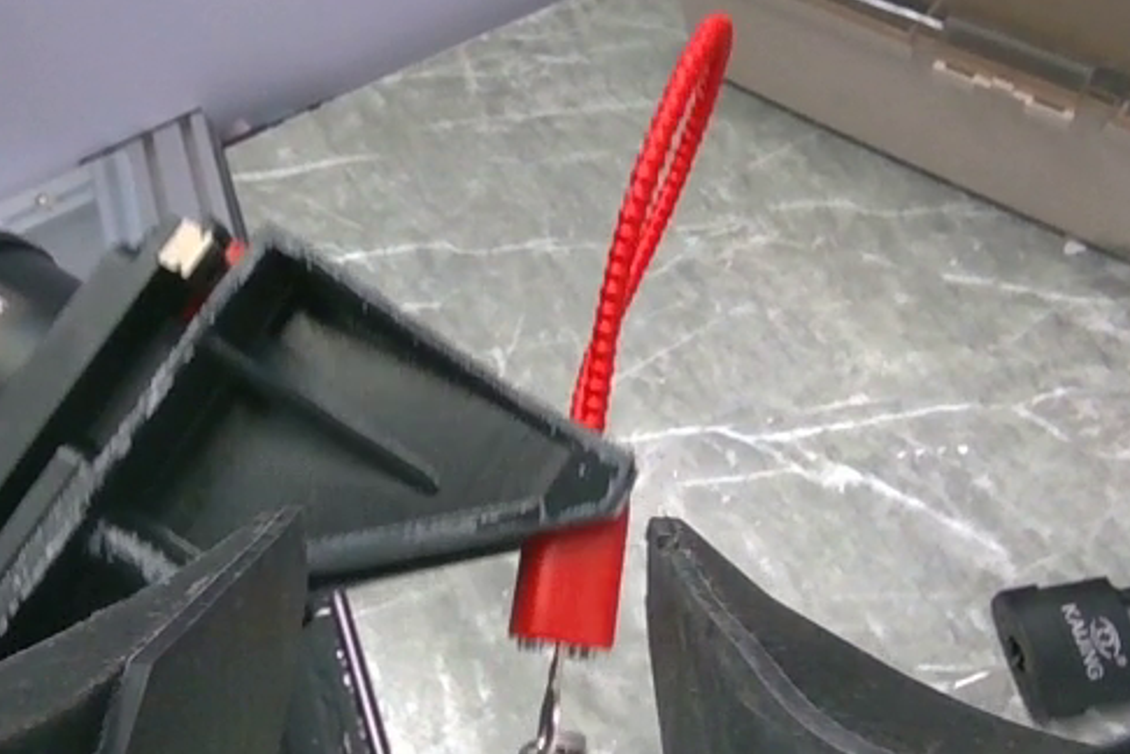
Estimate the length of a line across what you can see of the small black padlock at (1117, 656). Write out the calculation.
Physical span ≈ 5.1 cm
Edge pixels: (1098, 581), (1129, 700)
Span in the image = √((1129 − 1098)² + (700 − 581)²) = 123 px
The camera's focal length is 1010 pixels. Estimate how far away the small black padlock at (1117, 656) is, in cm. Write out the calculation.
Depth = focal length × physical span ÷ span in the image = 1010 × 5.1 ÷ 123 = 41.9 cm
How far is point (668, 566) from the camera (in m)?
0.124
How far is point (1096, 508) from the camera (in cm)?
47.8
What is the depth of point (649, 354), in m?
0.565
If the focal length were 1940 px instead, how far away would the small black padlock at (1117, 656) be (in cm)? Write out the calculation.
Depth = focal length × physical span ÷ span in the image = 1940 × 5.1 ÷ 123 = 80.4 cm
